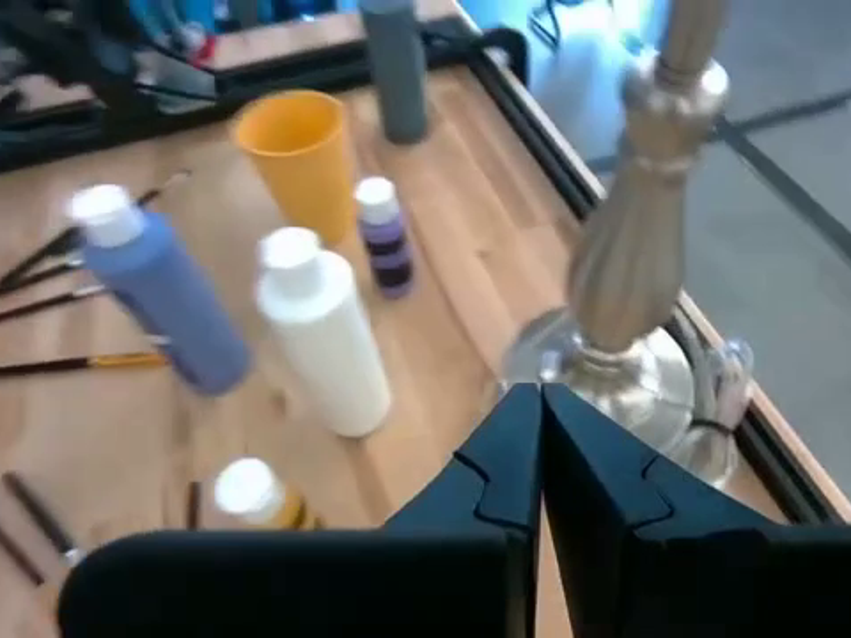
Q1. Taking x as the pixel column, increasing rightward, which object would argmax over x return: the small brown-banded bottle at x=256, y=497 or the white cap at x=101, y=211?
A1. the small brown-banded bottle

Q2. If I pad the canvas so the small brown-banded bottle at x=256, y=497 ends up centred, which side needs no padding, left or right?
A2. right

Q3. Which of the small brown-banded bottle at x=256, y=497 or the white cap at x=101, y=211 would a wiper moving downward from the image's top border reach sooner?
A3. the white cap

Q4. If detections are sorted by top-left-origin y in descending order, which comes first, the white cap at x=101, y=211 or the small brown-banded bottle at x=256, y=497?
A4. the small brown-banded bottle

